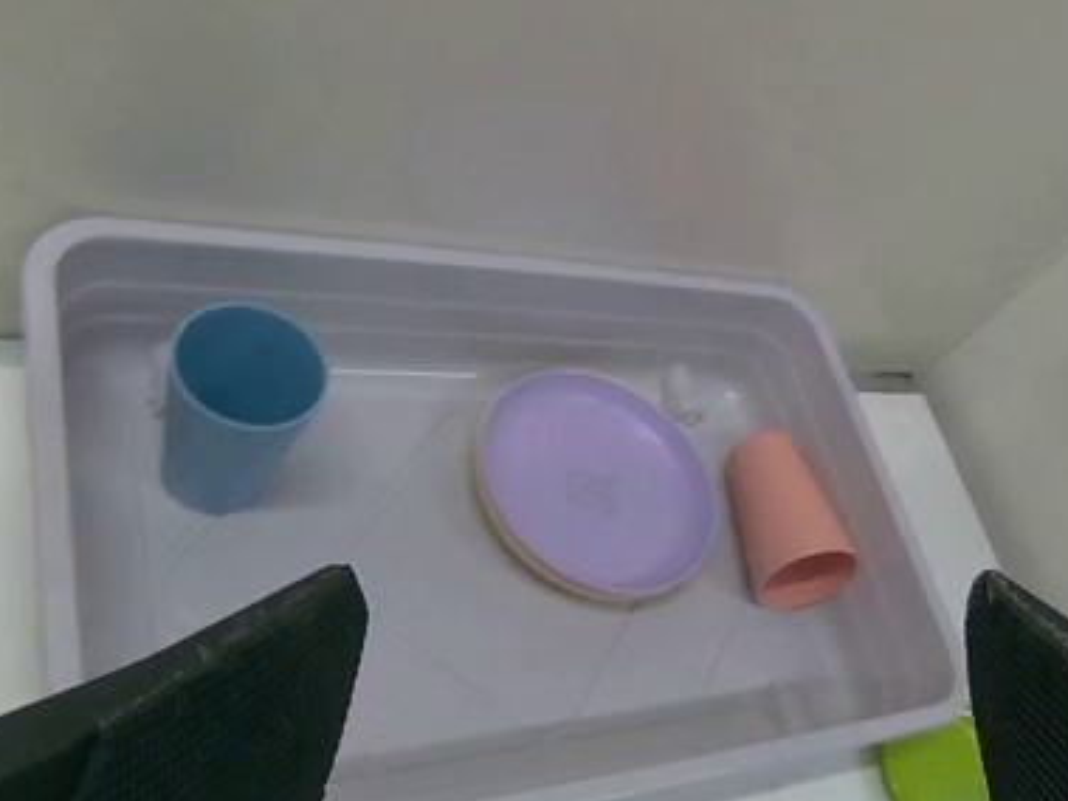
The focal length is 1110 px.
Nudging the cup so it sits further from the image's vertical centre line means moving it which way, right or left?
left
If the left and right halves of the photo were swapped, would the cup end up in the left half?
no
